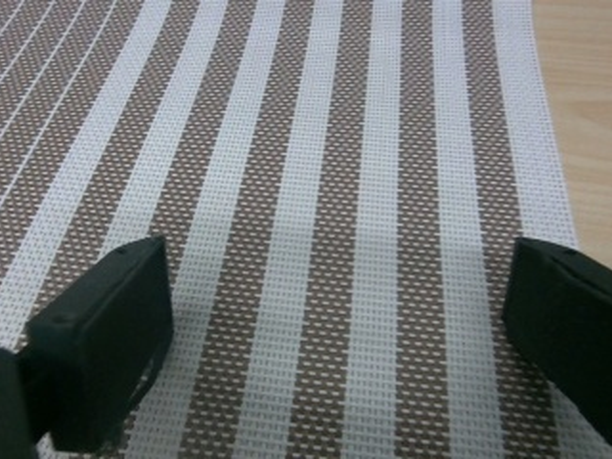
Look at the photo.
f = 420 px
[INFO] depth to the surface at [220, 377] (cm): 10
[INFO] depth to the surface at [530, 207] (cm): 12
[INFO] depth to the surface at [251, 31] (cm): 16
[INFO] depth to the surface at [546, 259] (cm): 8
